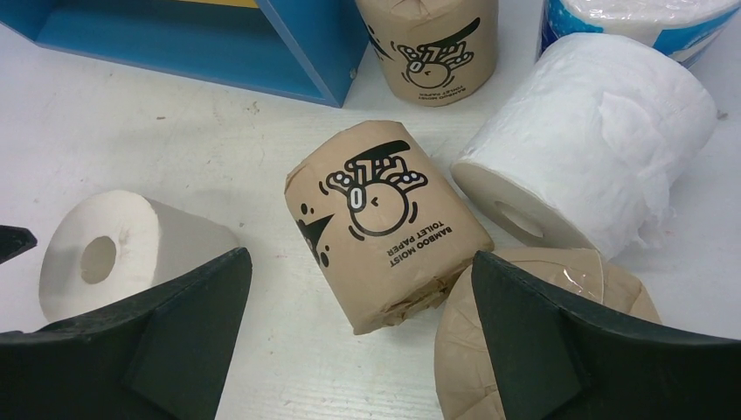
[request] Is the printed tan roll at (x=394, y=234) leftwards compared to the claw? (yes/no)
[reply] no
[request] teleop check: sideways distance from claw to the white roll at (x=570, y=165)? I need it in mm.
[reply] 106 mm to the right
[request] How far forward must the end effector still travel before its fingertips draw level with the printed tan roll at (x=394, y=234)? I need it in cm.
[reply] around 4.6 cm
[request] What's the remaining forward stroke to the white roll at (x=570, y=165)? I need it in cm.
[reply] around 5.7 cm
